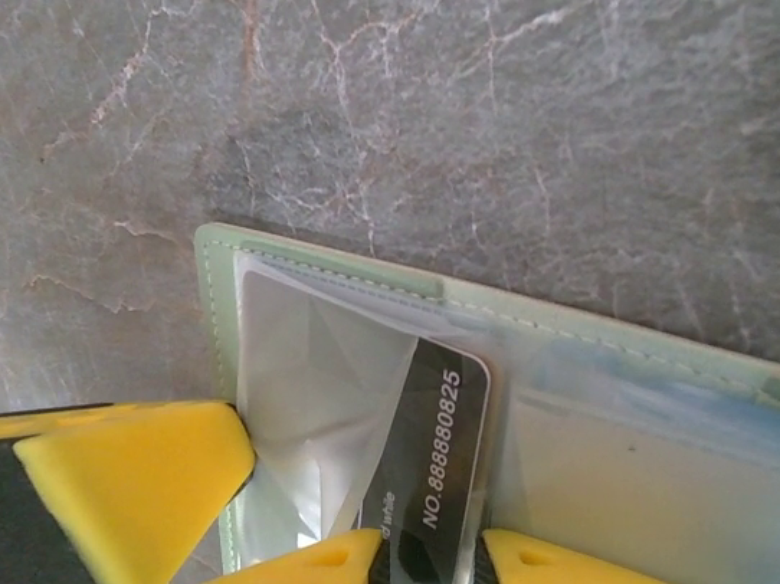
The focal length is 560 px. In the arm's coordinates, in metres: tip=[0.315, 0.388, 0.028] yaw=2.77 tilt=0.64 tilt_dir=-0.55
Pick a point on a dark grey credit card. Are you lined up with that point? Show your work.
Dark grey credit card: at (418, 495)
Going straight down, the gripper lands at: (443, 543)
Offset right in the picture ~ -0.005 m
Offset up in the picture ~ 0.008 m
Picture right, in the arm's axes = (cos(yaw), sin(yaw)) = (cos(2.77), sin(2.77)) = (-0.932, 0.363)
Picture up, in the arm's axes = (-sin(yaw), cos(yaw)) = (-0.363, -0.932)
Move = offset right * picture right + offset up * picture up = -0.005 * (-0.932, 0.363) + 0.008 * (-0.363, -0.932) = (0.002, -0.009) m
New position = tip + move = (0.315, 0.388) + (0.002, -0.009) = (0.317, 0.379) m
Length of the move = sqrt(0.002**2 + (-0.009)**2) = 0.009 m
Lined up (within 0.02 m)? 0.009 < 0.02, so yes
